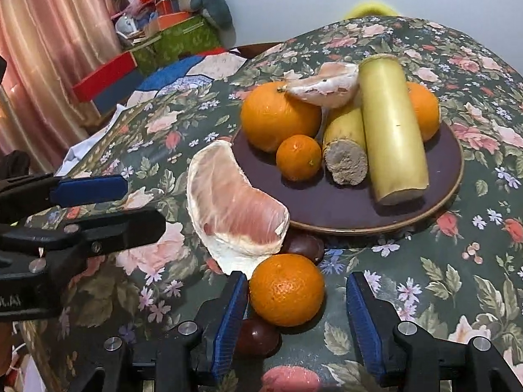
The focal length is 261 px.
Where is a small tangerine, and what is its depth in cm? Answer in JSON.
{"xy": [300, 157], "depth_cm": 17.4}
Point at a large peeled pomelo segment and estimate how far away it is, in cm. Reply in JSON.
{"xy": [236, 206], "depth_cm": 15.2}
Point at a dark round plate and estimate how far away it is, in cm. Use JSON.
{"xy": [450, 161], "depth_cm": 17.2}
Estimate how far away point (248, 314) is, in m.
0.13
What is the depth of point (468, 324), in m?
0.11
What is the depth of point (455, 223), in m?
0.15
